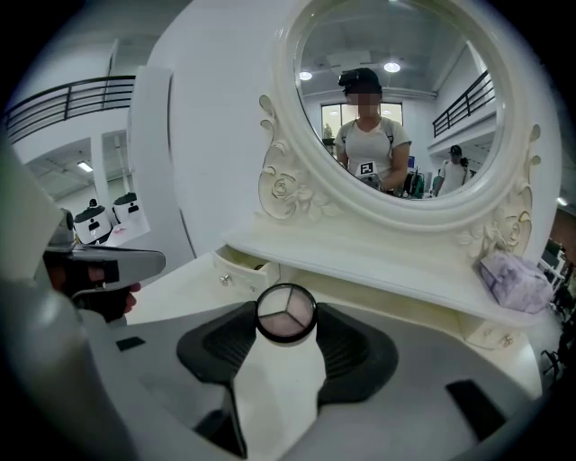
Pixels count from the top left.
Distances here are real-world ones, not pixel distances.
Input: how far apart the spot at pixel 274,221 and the spot at pixel 225,174
Tell me briefly.
Output: roughly 0.289 m
Input: how far apart the spot at pixel 343,229 and the spot at pixel 235,179
Tell me briefly.
Output: roughly 0.385 m
Input: how far apart the spot at pixel 371,268 and the spot at pixel 373,279
Tell me briefly.
Output: roughly 0.023 m
Input: Guess how far the spot at pixel 373,279 is from the lens. Tell me briefly.
Output: Estimated at 0.164 m.
Input: Work out how far the spot at pixel 262,283 is from the camera's viewpoint. Tell me briefly.
Output: Approximately 0.213 m.
